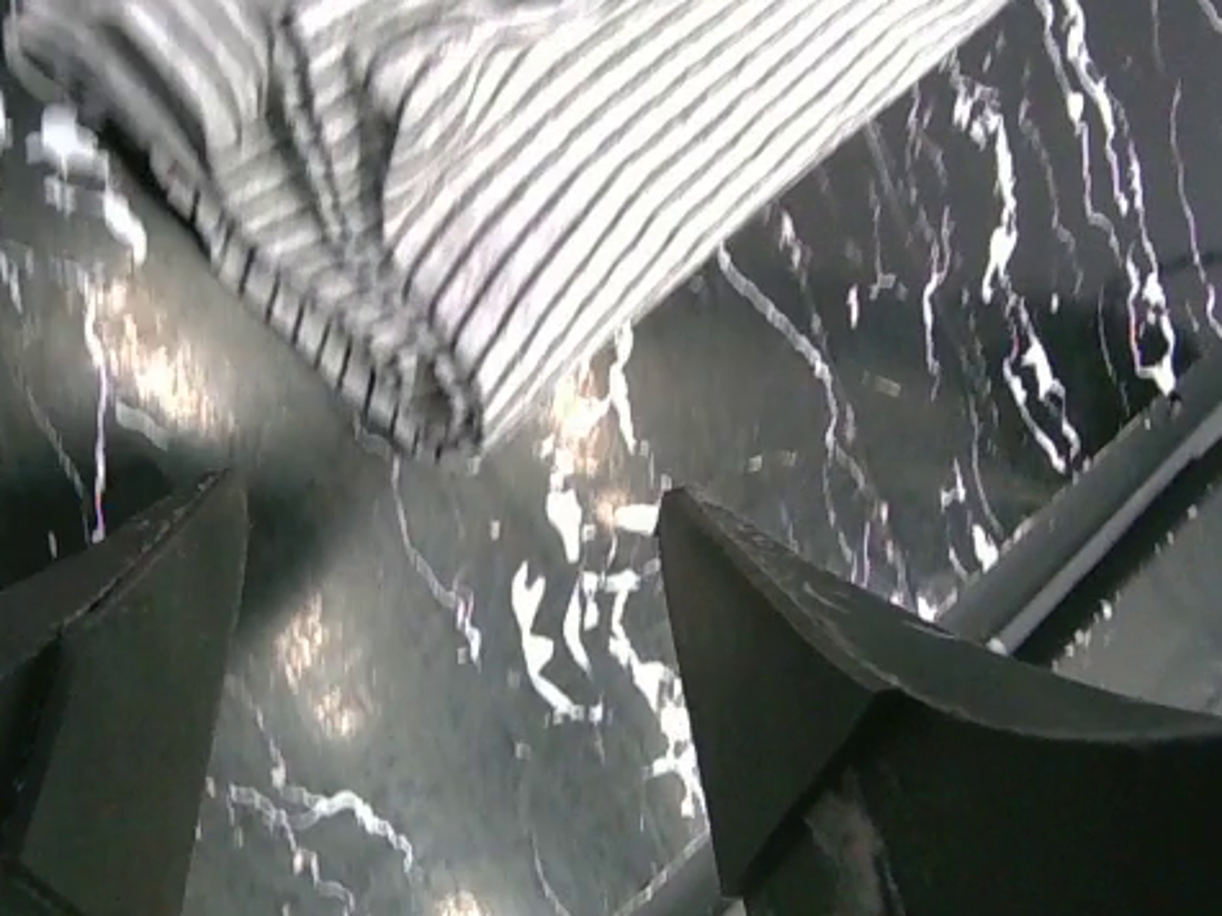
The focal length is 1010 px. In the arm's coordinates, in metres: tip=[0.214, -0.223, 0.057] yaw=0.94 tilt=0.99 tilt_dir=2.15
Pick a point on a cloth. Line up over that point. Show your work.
Cloth: at (456, 93)
Where the gripper would land: (342, 482)
Error right in the picture ~ 0.006 m
Error up in the picture ~ 0.066 m
Picture right, in the arm's axes = (cos(yaw), sin(yaw)) = (cos(0.94), sin(0.94)) = (0.590, 0.808)
Picture up, in the arm's axes = (-sin(yaw), cos(yaw)) = (-0.808, 0.590)
Move = error right * picture right + error up * picture up = 0.006 * (0.590, 0.808) + 0.066 * (-0.808, 0.590) = (-0.050, 0.044) m
New position = tip + move = (0.214, -0.223) + (-0.050, 0.044) = (0.164, -0.179) m
Distance to move = sqrt((-0.050)**2 + 0.044**2) = 0.067 m
Lined up to begin with (within 0.02 m)? 0.067 >= 0.02, so no
